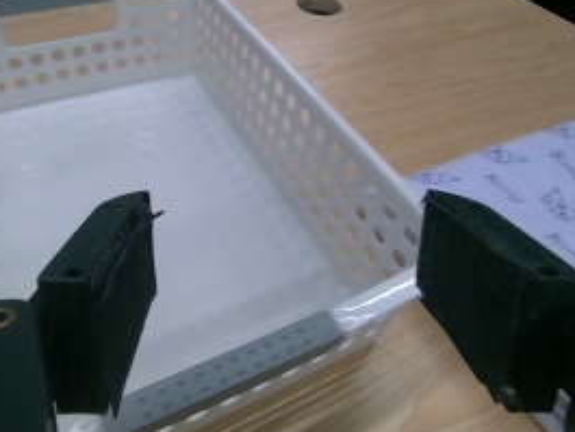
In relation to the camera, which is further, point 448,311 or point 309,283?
point 309,283

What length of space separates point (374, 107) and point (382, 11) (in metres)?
0.182

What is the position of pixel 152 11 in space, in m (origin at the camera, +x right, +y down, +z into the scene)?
(-0.101, -0.152, 0.337)

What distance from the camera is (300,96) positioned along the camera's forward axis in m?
0.256

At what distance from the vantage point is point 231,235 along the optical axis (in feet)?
0.927

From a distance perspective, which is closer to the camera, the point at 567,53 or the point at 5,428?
the point at 5,428

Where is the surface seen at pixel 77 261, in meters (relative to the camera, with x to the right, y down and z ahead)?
(-0.033, 0.007, 0.070)

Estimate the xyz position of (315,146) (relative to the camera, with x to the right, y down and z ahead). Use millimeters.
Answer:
(14, -38, 255)

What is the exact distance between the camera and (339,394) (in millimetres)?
230

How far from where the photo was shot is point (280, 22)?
1.540ft

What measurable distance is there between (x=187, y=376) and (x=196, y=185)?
177mm

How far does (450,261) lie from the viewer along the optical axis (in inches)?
3.60

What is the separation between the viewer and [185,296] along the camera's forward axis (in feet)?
0.825

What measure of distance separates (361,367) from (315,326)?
0.091 meters

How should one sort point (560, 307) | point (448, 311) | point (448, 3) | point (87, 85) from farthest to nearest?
point (448, 3) → point (87, 85) → point (448, 311) → point (560, 307)

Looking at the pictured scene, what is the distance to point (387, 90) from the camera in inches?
16.08

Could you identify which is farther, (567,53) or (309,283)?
(567,53)

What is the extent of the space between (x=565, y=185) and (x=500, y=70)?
0.594ft

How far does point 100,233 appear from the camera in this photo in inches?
3.10

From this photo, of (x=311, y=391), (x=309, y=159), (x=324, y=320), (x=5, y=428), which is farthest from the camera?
(x=309, y=159)

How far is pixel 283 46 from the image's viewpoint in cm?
43.8

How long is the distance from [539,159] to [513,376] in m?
0.288

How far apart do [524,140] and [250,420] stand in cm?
26.1
